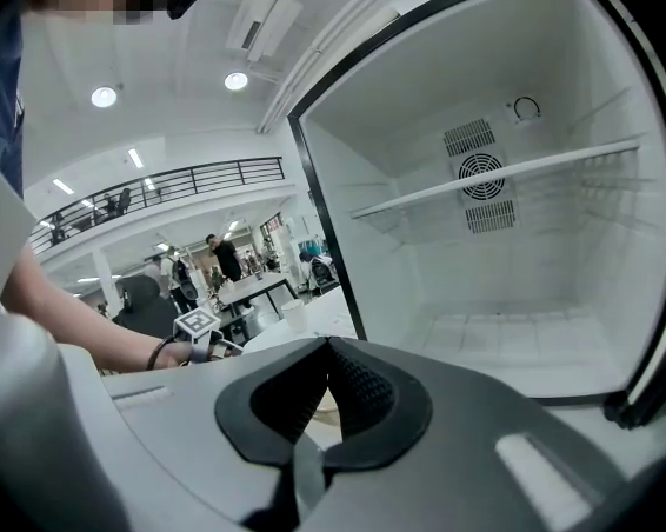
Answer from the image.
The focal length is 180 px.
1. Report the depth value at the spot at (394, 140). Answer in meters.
0.305 meters
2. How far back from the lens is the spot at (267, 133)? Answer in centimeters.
417.9 centimeters
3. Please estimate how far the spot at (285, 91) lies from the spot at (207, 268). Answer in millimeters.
5060 millimeters
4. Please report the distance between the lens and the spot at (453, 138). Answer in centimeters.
24.0 centimeters
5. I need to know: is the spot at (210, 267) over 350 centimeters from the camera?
yep
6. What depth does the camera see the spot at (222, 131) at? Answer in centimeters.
339.6 centimeters
